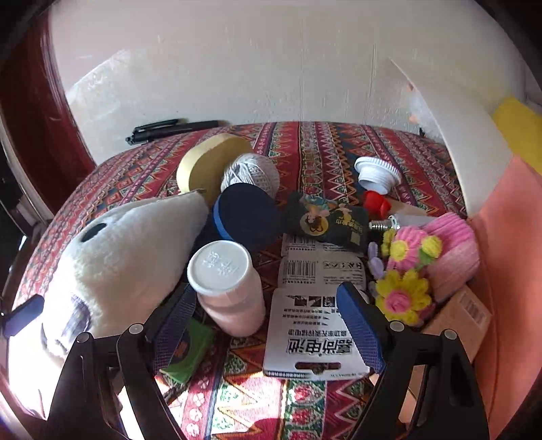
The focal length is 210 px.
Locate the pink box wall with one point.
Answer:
(508, 236)

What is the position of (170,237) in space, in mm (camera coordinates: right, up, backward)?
(-70, -5, -140)

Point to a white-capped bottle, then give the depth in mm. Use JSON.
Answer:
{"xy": [227, 288], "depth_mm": 99}

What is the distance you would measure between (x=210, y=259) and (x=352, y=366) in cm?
13.0

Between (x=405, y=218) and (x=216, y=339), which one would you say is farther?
(x=405, y=218)

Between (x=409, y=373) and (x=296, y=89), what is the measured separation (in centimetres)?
54.2

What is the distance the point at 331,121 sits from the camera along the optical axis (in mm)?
471

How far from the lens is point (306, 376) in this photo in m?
0.125

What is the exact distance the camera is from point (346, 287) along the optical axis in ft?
0.329

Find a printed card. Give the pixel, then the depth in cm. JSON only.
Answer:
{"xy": [312, 338], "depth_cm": 14.2}

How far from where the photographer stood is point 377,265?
0.494 feet

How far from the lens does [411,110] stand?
0.368 meters

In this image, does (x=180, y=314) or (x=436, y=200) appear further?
(x=436, y=200)

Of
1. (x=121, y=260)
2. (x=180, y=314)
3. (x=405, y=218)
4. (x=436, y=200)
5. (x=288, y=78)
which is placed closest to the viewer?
(x=180, y=314)

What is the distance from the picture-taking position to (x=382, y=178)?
21.1 cm

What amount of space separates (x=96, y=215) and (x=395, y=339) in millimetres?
430

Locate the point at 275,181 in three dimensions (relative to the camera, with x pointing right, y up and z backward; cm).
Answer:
(0.9, 5.3, -22.0)

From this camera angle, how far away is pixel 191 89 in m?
0.430

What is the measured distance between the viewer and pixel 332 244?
0.638 feet

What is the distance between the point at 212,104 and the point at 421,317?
0.589m
